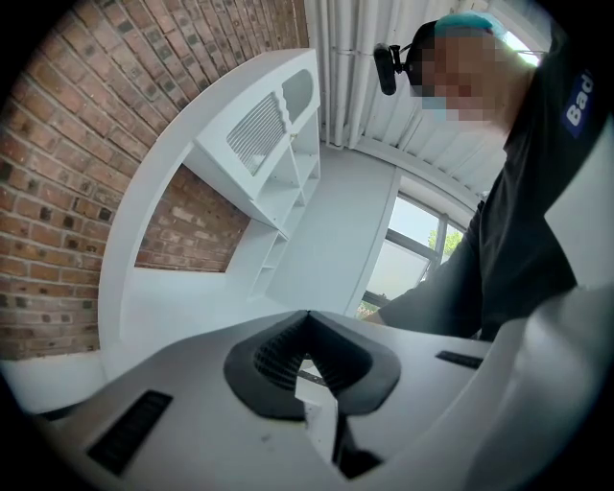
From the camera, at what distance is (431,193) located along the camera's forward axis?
4.968ft

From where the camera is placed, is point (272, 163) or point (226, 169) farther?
point (272, 163)

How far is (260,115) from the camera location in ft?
1.160

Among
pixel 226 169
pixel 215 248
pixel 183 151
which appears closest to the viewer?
pixel 183 151

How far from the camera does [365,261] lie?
1406 mm

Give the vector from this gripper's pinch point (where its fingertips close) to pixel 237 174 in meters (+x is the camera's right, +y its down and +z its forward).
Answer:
(-0.212, -0.254, 0.267)

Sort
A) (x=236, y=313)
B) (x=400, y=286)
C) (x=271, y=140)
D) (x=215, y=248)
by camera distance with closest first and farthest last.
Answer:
(x=271, y=140) < (x=236, y=313) < (x=215, y=248) < (x=400, y=286)

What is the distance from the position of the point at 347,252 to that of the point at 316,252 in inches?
12.70

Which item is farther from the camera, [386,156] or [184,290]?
[386,156]

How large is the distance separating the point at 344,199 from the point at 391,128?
1120 millimetres

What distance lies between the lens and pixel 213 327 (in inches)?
17.59

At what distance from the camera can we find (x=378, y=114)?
126.2 cm

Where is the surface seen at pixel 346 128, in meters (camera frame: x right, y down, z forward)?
(0.483, -1.398, 1.463)

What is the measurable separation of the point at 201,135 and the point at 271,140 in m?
0.286

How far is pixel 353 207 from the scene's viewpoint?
5.018 ft

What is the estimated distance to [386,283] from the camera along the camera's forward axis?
172.9 cm

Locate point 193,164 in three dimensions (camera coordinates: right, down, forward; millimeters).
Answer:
(-375, -257, 370)

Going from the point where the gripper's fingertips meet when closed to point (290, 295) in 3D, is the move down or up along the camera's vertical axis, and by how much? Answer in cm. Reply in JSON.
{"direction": "down", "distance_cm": 48.5}

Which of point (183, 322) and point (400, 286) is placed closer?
point (183, 322)

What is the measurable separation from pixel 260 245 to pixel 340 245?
0.848m

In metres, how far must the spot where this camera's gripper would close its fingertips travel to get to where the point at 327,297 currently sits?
1.360

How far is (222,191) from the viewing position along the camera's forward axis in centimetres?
57.3

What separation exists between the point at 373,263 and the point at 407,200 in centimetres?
117.8

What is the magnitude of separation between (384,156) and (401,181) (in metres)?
0.409

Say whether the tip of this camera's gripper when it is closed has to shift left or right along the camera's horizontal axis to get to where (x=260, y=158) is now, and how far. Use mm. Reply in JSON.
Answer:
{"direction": "left", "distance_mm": 170}

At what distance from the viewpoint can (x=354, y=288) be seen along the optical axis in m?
1.361

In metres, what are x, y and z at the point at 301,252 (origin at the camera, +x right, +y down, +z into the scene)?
(-0.056, 0.105, 1.471)
